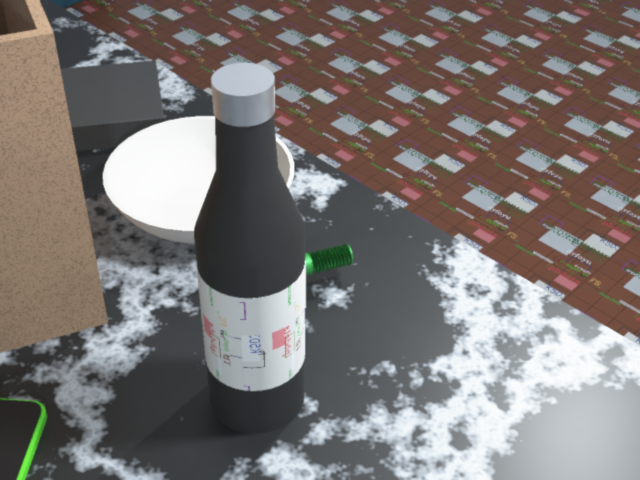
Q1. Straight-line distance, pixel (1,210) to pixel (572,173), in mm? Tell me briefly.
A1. They're about 1856 mm apart.

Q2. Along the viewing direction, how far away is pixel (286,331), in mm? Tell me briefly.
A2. It's about 531 mm away.

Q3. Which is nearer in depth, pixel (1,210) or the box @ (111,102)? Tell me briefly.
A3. Looks like pixel (1,210).

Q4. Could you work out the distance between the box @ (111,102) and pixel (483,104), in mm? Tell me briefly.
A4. It comes to 1769 mm.

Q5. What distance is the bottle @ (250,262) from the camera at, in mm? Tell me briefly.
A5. Approximately 488 mm.

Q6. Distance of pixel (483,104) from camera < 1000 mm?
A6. No

